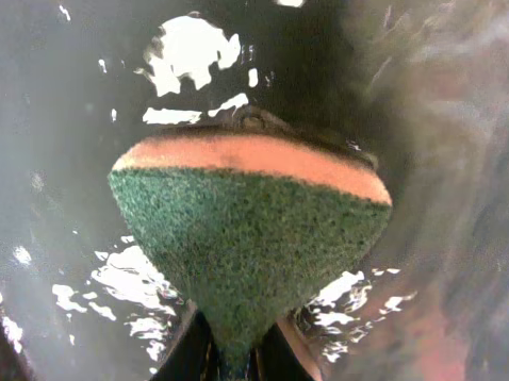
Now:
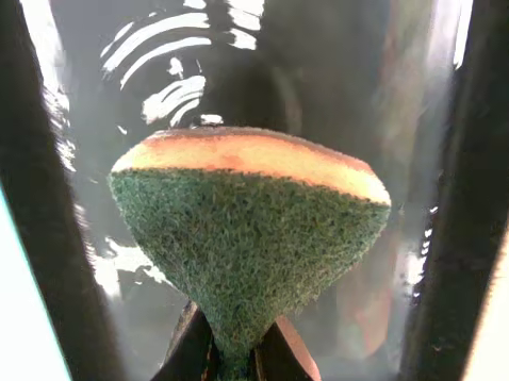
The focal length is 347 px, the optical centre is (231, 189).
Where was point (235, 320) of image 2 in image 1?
moved
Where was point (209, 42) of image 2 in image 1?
out of view
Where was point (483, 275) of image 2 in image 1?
out of view
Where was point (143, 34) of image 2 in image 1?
out of view
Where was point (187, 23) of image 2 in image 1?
out of view
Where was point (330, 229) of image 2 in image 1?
on the gripper
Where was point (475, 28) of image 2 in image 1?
out of view
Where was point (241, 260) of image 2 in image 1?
moved
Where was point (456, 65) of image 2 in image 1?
out of view
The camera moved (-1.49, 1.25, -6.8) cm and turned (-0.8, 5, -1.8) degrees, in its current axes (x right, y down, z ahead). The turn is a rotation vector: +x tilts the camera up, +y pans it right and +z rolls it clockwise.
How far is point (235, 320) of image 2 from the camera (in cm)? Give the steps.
Same point in image 1: it moved, so can't triangulate
Depth ≈ 7.1 cm
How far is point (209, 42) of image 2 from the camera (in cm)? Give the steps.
Same point in image 1: out of view, so can't triangulate
Depth ≈ 14.0 cm
